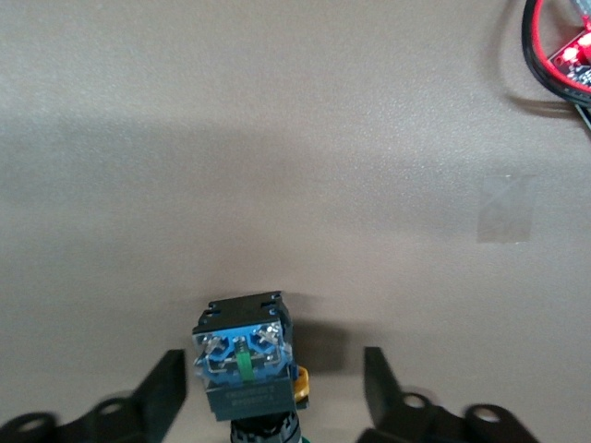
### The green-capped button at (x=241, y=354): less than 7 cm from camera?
No

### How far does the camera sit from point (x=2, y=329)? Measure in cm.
15.5 cm

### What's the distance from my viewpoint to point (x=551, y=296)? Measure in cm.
16.3 cm

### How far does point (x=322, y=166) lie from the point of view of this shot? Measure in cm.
14.6 cm

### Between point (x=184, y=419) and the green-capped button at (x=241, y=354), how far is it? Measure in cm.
6.5 cm

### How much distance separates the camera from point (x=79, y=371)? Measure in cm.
16.1 cm

